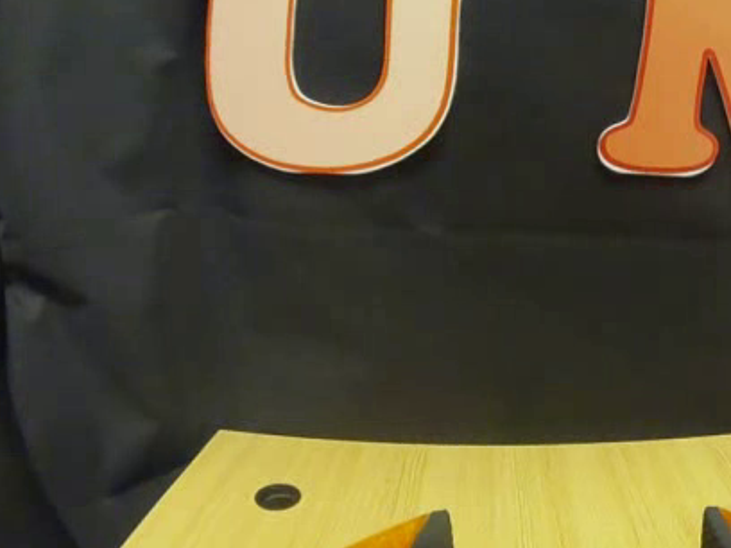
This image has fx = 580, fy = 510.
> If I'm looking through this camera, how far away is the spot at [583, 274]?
It's 543 mm away.
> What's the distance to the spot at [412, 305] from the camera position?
It's 597 mm away.
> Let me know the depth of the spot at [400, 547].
Roughly 126 mm.
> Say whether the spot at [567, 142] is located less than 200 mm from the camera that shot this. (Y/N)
N.
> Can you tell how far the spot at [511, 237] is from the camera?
I'd say 544 mm.
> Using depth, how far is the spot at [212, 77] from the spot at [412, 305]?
Just about 342 mm.
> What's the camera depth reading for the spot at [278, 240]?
Estimated at 603 mm.
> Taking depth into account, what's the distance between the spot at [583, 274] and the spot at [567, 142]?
Straight line: 154 mm.
